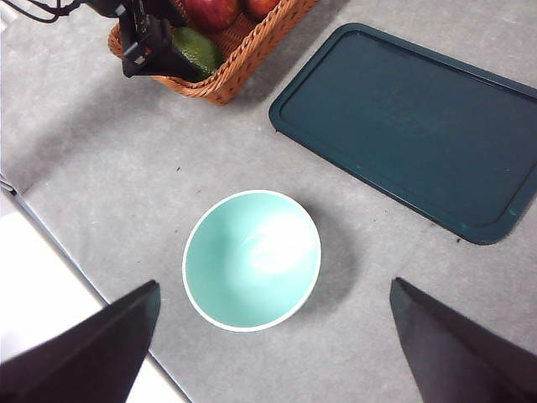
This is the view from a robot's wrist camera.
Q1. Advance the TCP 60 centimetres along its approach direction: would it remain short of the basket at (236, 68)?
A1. Nope.

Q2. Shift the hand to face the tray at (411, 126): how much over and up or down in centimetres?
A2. right 13.7; up 0.3

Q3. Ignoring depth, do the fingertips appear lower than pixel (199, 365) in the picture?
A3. Nope.

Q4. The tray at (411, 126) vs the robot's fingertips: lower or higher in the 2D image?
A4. Higher.

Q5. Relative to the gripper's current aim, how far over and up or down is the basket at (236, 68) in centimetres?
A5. left 4.1; up 5.7

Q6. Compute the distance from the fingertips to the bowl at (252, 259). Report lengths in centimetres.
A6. 25.1

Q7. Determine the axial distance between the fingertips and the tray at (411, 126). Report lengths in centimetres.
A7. 27.9

